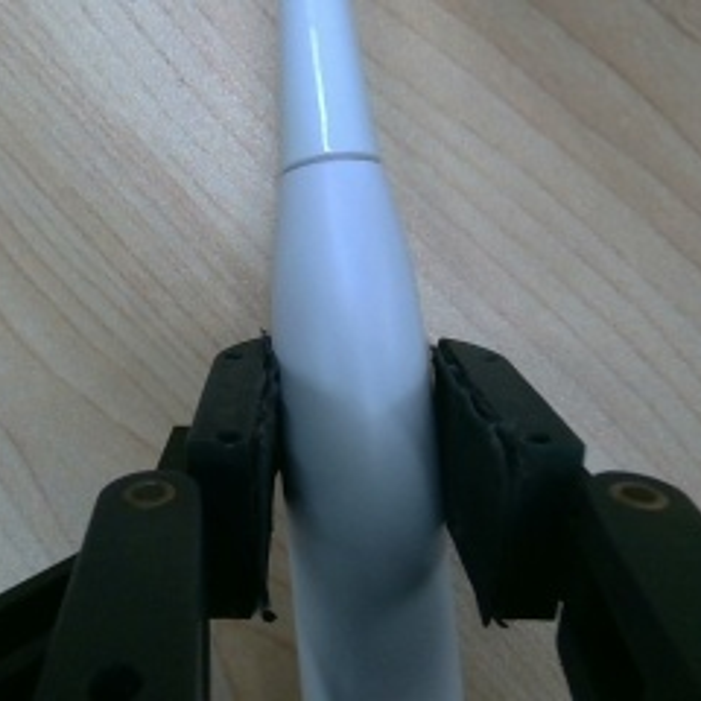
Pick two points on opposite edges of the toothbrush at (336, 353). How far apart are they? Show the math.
Actual span ≈ 2.1 cm
Edge pixels: (277, 359), (428, 344)
Apparent span = √((428 − 277)² + (359 − 344)²) = 152 px
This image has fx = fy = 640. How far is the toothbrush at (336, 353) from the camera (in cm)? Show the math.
Depth = focal length × actual span ÷ apparent span = 640 × 2.1 ÷ 152 = 8.8 cm
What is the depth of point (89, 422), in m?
0.111
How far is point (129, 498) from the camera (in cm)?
6.8
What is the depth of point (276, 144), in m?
0.112
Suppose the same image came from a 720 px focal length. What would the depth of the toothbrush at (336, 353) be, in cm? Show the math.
Depth = focal length × actual span ÷ apparent span = 720 × 2.1 ÷ 152 = 9.9 cm
